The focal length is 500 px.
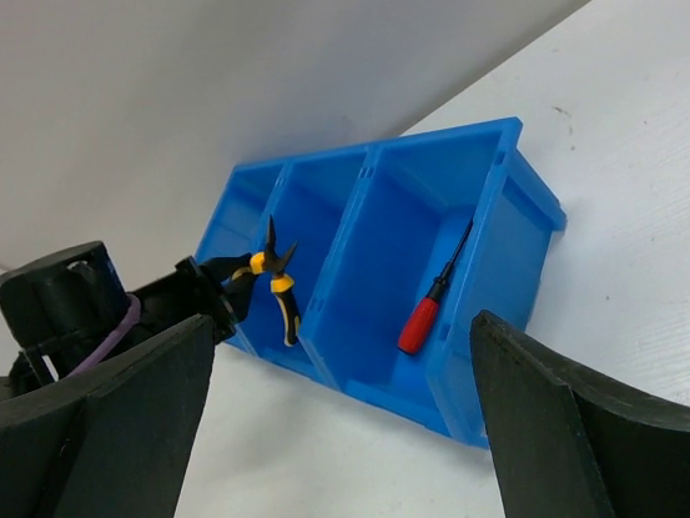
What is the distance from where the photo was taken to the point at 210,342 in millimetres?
149

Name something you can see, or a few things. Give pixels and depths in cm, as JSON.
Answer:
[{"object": "bin", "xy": [524, 201], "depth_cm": 37.8}]

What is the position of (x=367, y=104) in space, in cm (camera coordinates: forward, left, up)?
(61.6, -2.8, 19.3)

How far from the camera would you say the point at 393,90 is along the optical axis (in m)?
0.601

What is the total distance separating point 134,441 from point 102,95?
24.10 inches

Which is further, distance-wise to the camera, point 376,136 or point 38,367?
point 376,136

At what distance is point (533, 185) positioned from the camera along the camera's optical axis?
1.233 feet

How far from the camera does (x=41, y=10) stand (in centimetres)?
52.2

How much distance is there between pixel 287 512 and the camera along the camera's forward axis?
0.514 meters

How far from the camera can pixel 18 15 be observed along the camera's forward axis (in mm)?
525

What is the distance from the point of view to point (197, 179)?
0.718m

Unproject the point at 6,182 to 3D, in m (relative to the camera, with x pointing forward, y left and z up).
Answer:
(0.712, 0.484, 0.109)

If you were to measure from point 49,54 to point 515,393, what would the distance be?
2.104 ft

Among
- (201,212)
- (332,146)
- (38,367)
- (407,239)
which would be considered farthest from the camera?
(201,212)

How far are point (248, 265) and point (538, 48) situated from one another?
38.7 cm

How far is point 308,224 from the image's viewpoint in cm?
59.5

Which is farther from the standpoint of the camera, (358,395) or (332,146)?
(332,146)

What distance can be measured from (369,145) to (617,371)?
0.945ft
